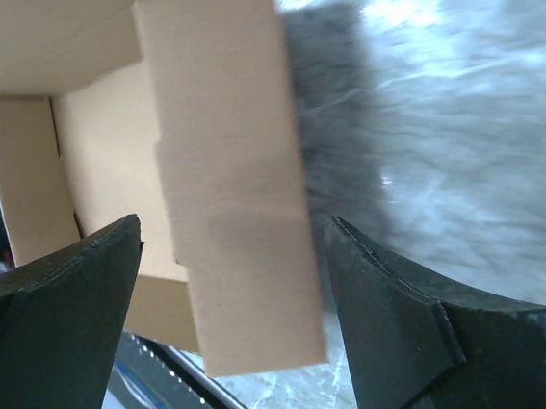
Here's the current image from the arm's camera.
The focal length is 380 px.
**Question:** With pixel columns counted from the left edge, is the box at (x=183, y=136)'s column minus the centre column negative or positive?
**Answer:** negative

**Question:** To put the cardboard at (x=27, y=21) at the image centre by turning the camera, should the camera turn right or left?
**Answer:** left

